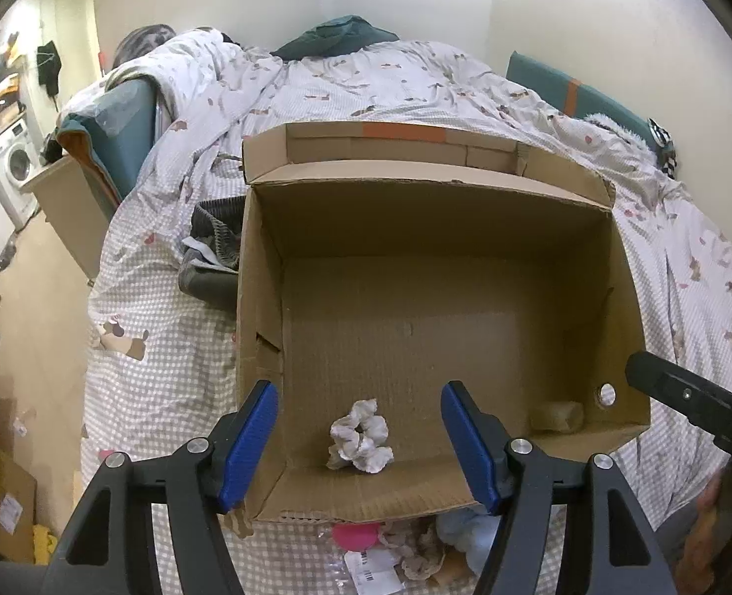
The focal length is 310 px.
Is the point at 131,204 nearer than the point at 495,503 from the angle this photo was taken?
No

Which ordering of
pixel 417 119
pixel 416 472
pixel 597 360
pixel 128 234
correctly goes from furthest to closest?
pixel 417 119 > pixel 128 234 > pixel 597 360 > pixel 416 472

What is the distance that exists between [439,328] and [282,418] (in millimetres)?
147

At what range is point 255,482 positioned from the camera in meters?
0.131

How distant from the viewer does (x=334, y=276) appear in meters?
0.257

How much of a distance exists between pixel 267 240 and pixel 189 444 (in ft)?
0.497

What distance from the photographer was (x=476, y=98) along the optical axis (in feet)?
2.710

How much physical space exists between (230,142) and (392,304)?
0.483m

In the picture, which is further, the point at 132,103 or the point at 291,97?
the point at 291,97

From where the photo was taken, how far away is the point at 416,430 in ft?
0.724

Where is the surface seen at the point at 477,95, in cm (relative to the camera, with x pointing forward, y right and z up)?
(84.3, 39.2, 70.3)

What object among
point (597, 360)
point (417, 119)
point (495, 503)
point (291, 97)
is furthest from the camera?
point (291, 97)

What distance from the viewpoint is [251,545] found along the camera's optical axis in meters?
0.152

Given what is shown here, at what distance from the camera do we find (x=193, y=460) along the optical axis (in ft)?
0.207

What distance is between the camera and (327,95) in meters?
0.738

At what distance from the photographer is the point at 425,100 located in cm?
77.9

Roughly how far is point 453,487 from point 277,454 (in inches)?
4.74

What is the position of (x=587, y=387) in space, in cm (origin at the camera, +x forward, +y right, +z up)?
(22.2, 20.9, -8.3)

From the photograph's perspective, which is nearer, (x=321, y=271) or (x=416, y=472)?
(x=416, y=472)

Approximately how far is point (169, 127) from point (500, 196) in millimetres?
594

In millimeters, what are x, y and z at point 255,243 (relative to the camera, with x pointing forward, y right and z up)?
(163, -62, 31)

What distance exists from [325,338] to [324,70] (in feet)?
3.754

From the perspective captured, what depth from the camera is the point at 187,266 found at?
25.9 cm
